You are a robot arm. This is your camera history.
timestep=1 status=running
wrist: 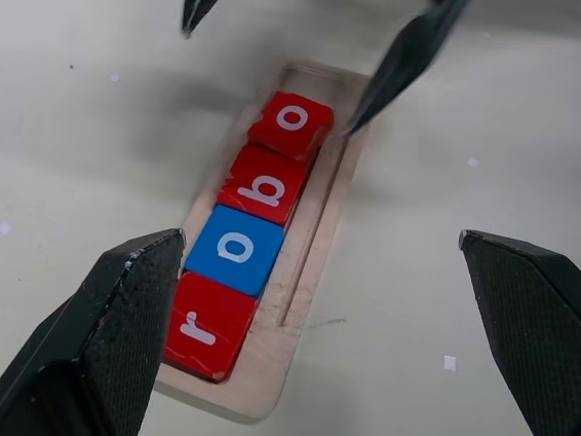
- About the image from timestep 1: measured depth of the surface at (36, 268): 0.159 m
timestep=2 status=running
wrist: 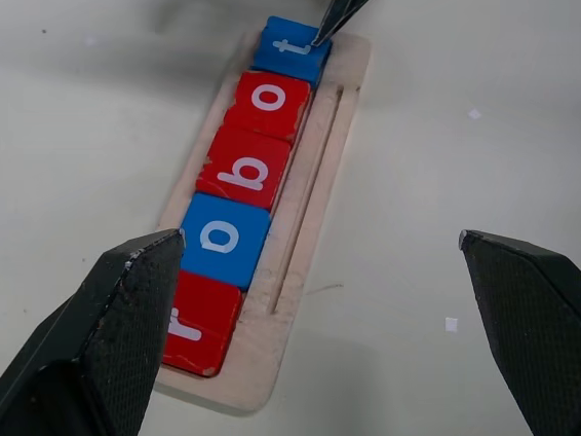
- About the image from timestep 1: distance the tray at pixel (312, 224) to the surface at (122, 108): 0.113 m
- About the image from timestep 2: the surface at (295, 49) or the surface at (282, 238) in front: the surface at (282, 238)
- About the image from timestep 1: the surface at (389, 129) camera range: 0.199 m
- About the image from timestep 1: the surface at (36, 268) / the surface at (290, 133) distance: 0.119 m
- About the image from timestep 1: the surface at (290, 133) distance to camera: 0.182 m
